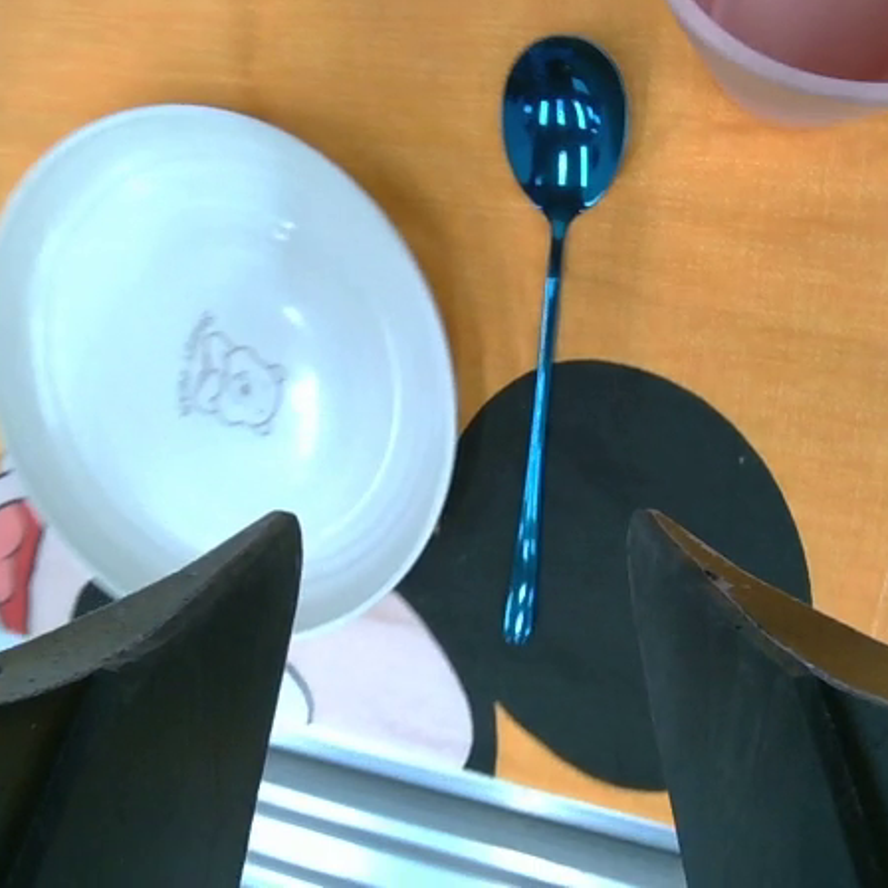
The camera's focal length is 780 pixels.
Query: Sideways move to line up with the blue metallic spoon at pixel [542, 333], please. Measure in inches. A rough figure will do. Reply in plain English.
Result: The side-to-side move that centers the gripper on the blue metallic spoon at pixel [542, 333] is 1 inch to the right.
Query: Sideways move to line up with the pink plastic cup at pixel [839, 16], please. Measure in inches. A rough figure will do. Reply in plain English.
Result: The side-to-side move that centers the gripper on the pink plastic cup at pixel [839, 16] is 4 inches to the right.
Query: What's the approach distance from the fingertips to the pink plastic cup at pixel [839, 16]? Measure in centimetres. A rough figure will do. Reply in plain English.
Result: Moving straight along its axis, the tool tip reaches the level of the pink plastic cup at pixel [839, 16] after 15 centimetres.
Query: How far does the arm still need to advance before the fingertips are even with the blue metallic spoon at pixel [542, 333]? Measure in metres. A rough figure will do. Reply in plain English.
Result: For the fingertips to be even with the blue metallic spoon at pixel [542, 333], the arm must advance 0.11 metres.
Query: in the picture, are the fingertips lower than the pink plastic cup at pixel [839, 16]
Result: Yes.
